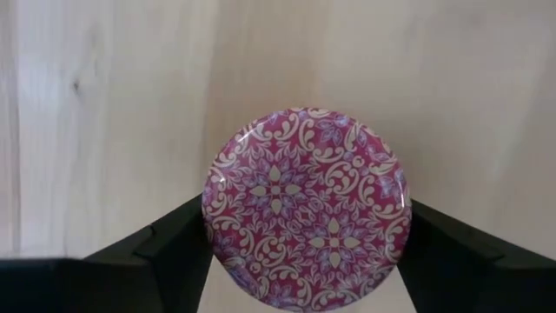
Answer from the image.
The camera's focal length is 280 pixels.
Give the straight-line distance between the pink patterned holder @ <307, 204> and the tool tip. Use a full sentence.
The gap between the jaw tips and the pink patterned holder @ <307, 204> is about 1.2in.
